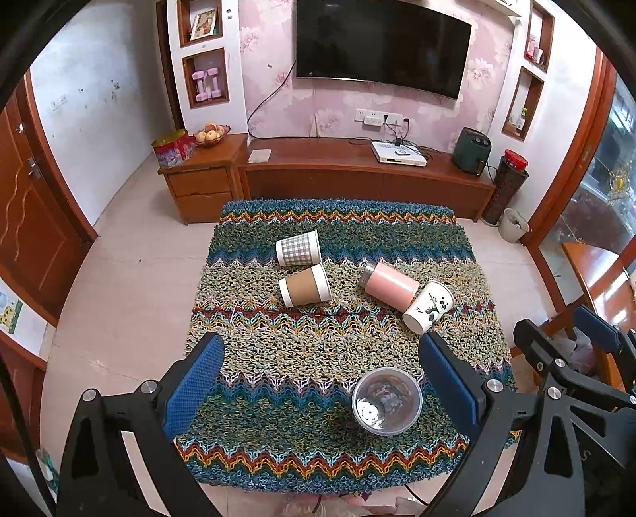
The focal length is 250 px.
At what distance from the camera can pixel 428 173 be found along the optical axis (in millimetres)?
1346

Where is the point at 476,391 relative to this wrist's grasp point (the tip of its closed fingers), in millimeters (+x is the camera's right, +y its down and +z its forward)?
(56, 9, -66)

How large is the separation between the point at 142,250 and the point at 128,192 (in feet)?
3.252

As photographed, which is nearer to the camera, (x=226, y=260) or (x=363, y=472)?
(x=363, y=472)

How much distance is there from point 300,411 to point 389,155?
4.709 ft

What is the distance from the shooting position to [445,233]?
58.7 cm

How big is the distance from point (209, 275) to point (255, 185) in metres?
1.085

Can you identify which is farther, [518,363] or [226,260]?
[518,363]

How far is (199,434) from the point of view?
301 millimetres

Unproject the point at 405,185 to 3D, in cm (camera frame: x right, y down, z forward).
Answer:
(54.0, -49.8, 140.6)

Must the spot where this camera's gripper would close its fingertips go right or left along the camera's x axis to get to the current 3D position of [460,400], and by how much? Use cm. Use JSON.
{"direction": "right", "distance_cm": 5.2}

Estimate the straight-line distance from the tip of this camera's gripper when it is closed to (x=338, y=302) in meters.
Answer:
0.337

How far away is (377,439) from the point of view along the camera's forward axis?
0.310 metres

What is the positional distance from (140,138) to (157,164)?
0.380 m

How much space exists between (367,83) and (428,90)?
0.404 metres

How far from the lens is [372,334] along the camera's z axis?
424mm

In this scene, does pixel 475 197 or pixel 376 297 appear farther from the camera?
pixel 475 197

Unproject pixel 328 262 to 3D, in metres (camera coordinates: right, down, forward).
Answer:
(0.021, -0.007, 0.521)

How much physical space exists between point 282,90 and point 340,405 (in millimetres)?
1650

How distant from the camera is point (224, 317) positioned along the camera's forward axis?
43.4cm

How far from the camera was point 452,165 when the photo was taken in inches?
57.28

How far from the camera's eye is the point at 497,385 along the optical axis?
63 millimetres

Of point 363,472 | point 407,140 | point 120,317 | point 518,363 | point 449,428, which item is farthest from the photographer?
point 407,140

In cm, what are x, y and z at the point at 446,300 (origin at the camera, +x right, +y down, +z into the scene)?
(23.0, 6.3, 39.5)

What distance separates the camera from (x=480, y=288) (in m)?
0.482

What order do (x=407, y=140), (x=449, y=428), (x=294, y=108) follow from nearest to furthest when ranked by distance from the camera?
(x=449, y=428)
(x=294, y=108)
(x=407, y=140)

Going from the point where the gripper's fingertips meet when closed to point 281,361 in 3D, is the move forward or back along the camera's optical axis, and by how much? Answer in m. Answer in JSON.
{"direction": "forward", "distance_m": 0.261}
